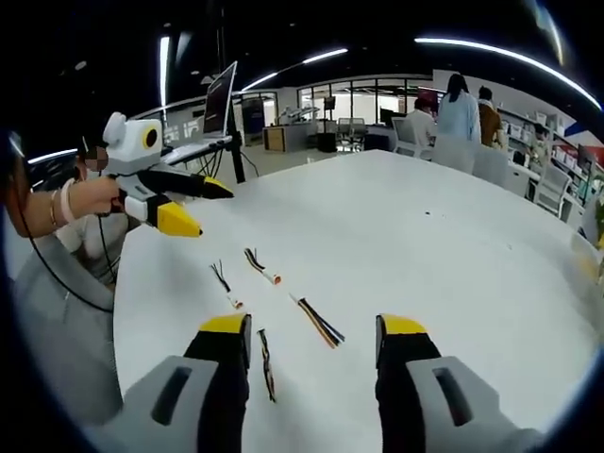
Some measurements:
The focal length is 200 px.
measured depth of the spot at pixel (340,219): 375 mm
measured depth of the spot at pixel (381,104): 4337 mm
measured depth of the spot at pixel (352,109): 4740 mm
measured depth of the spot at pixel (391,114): 3451 mm
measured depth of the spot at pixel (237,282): 248 mm
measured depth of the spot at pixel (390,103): 4172 mm
